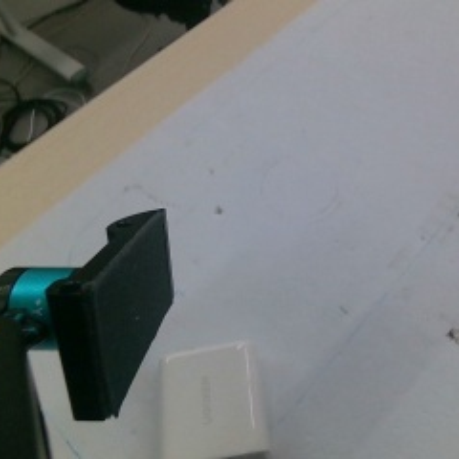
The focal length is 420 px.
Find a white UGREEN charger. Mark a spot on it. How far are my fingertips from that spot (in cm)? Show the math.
Where the fingertips would meet: pixel (320, 257), depth ≈ 11.4 cm
White UGREEN charger: pixel (213, 414), depth ≈ 18.3 cm
Forward = object depth − fingertip depth = 18.3 − 11.4 = 6.9 cm
Right of the fingertips ≈ -4.1 cm
Down from the fingertips ≈ 7.4 cm
Distance = √(forward² + right² + down²) = √(6.9² + (-4.1)² + 7.4²) = 10.9 cm
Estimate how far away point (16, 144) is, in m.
1.26
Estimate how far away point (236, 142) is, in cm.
29.6
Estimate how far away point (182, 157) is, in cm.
29.3
